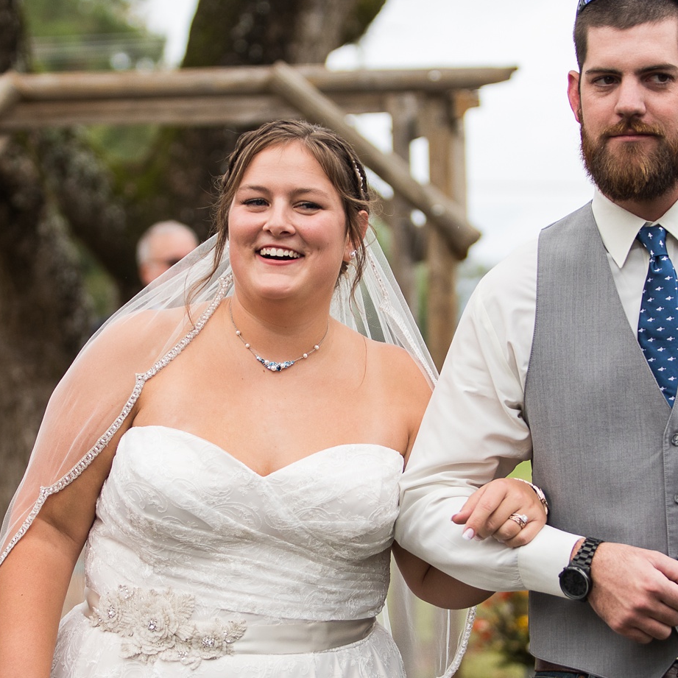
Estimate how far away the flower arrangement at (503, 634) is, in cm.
592.2
